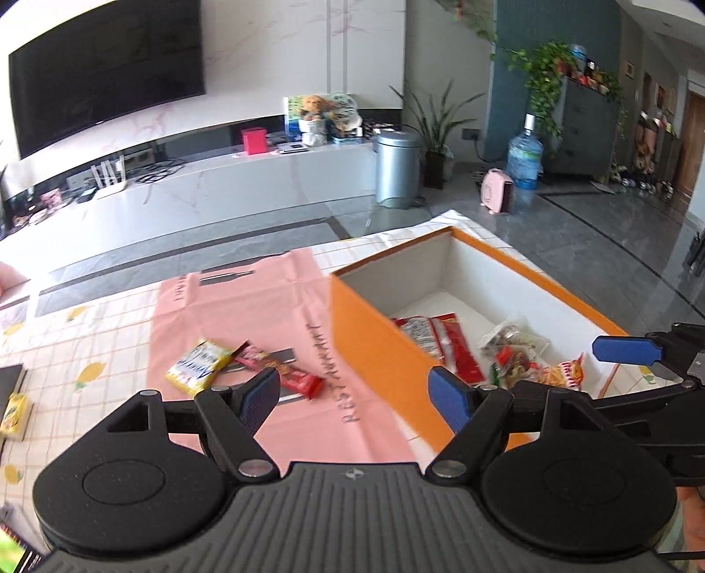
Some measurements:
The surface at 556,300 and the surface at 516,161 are 216 cm apart.
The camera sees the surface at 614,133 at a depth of 222 cm.
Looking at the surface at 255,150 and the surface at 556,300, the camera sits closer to the surface at 556,300.
